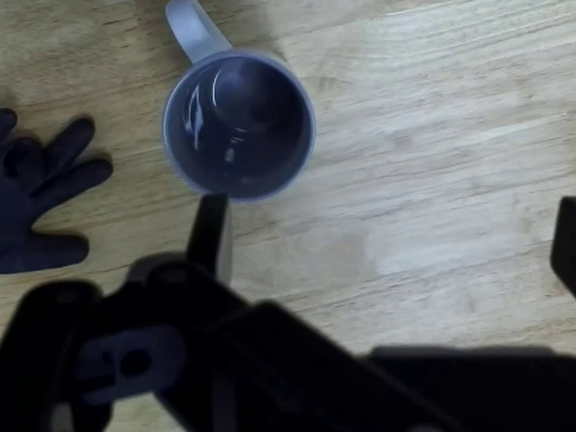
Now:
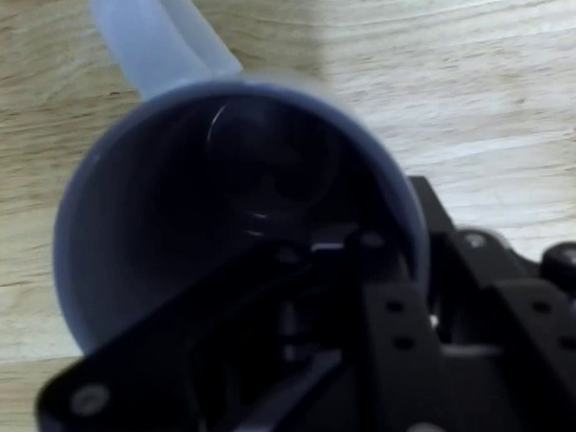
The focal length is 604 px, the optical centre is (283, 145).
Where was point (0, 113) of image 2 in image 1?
hidden
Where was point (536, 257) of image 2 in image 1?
[553, 205]
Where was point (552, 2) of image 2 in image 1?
[544, 29]
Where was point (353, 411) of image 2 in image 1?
on the gripper
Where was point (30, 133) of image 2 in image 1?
hidden
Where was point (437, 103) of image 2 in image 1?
[473, 102]
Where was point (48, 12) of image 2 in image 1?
hidden
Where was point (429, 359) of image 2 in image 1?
on the gripper
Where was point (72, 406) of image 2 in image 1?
on the gripper
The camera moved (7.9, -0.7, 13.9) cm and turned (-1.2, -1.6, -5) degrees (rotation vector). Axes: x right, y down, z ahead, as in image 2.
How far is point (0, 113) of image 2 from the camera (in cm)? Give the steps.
Same point in image 1: hidden, so can't triangulate
Depth by eye ≈ 32.3 cm
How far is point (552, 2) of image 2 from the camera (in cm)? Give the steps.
Same point in image 1: (544, 29)
Lens distortion: small
Without the rotation = (544, 29) rotated by (1.2, 1.6, 5) degrees = (575, 39)
Disparity in y = 39 − 2 = 37 px
Pixels from centre = 39 − 145 = -106 px
Depth = (focal length × move down − pixels from centre × move ahead) ÷ disparity = (604 × (-0.7) − (-106) × 13.9) ÷ 37 = (-422.8 − (-1473.4)) ÷ 37 = 1050.6 ÷ 37 = 28.4 cm
